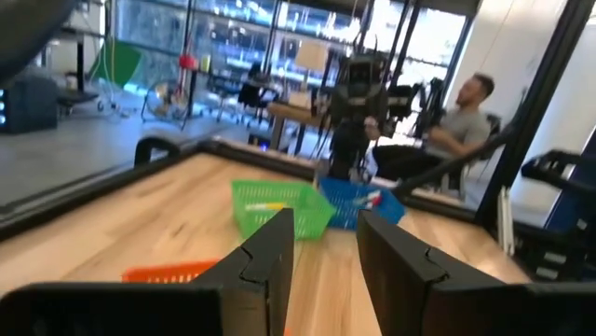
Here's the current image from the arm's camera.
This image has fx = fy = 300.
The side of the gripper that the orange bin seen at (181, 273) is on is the left.
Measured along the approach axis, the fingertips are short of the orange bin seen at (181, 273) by 13.3 centimeters.
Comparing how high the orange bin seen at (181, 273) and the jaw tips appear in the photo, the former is lower.
